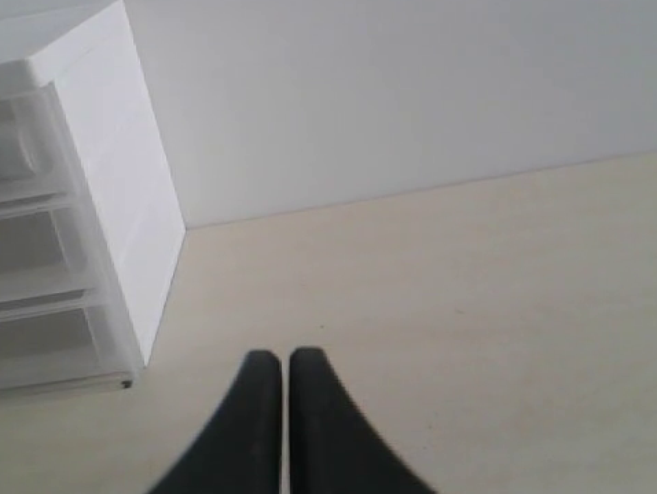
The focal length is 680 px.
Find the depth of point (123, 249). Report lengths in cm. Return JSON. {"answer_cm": 48.6}
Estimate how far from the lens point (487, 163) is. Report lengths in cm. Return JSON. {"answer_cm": 69.1}
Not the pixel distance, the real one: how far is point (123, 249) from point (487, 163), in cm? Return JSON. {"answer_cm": 38.0}
